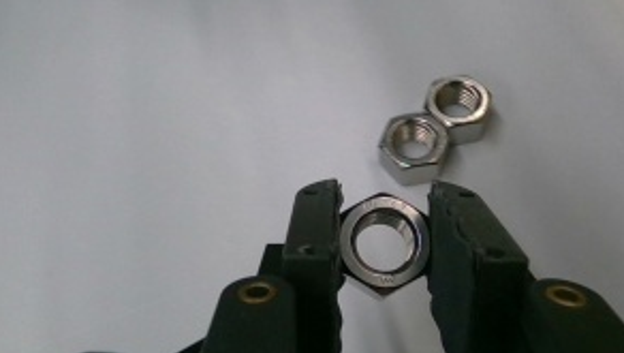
Measured from the camera, the point at [415, 242] is 9.1 centimeters away.
The point at [308, 210] has a depth from the camera of 8.7 centimeters.
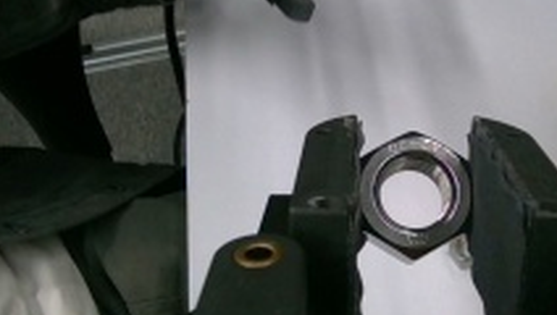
Measured from the camera, the point at [45, 185] is 52.3 centimeters away.
The point at [356, 53] has a depth from the camera of 43.7 centimeters.
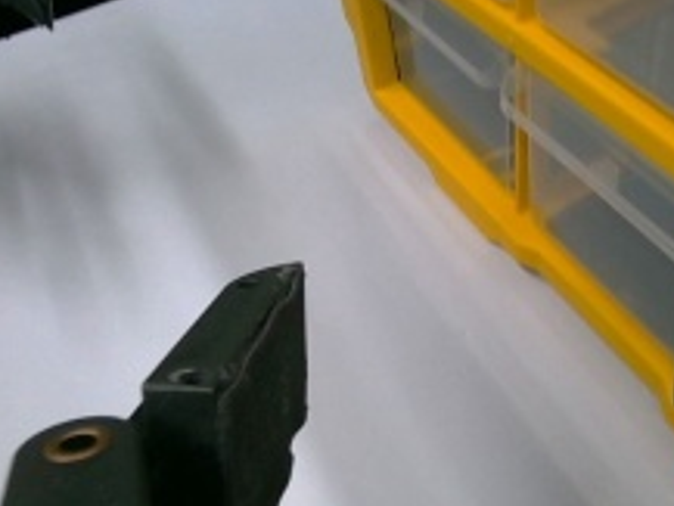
Measured from the camera, the point at [504, 333] is 28.5 centimeters away.
The point at [299, 172] has a depth from the camera of 37.9 centimeters.
